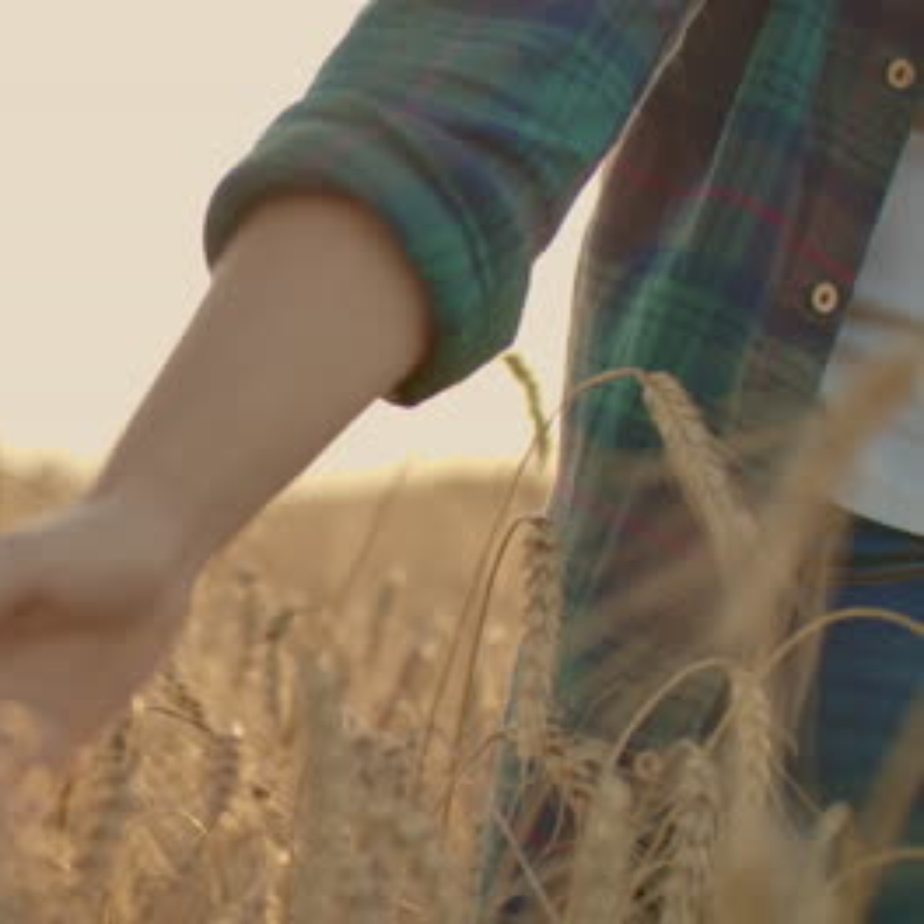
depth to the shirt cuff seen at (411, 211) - 1.548 meters.
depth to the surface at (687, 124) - 2.023 meters.
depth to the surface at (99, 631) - 1.444 meters.
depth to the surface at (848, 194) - 1.934 meters.
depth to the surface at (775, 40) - 1.963 meters.
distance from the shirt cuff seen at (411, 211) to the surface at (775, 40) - 0.487 meters.
